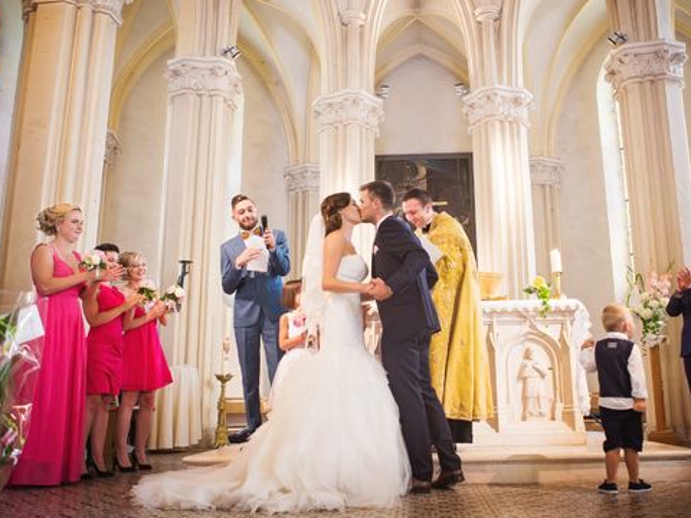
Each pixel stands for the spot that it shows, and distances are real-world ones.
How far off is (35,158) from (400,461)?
4.36 m

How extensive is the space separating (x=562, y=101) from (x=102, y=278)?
43.5ft

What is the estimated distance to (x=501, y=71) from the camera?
11659mm

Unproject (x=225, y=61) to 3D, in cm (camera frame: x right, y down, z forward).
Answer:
(-167, -275, 945)

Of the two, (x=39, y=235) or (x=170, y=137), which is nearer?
(x=39, y=235)

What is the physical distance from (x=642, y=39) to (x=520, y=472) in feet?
23.1

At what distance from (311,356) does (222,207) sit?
5.72 m

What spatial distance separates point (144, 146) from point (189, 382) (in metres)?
8.40

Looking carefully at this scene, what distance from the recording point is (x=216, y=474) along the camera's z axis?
3.76 meters

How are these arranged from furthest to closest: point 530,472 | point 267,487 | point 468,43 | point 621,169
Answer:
1. point 621,169
2. point 468,43
3. point 530,472
4. point 267,487

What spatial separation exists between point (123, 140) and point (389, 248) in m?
12.5

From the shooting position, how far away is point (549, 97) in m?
15.2

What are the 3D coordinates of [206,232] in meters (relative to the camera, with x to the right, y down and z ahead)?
(-1.79, -0.35, 8.90)

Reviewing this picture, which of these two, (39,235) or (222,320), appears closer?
(39,235)

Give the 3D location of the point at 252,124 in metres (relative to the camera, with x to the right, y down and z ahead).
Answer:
(-2.17, -3.16, 15.98)

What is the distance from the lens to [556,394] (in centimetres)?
625

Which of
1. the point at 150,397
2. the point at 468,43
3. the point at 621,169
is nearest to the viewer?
the point at 150,397

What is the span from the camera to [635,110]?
892 centimetres

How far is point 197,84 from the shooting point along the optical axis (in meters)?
9.34

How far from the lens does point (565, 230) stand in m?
15.1

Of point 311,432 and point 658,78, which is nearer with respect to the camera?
point 311,432

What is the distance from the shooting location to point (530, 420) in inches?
244

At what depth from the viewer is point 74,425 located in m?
4.33
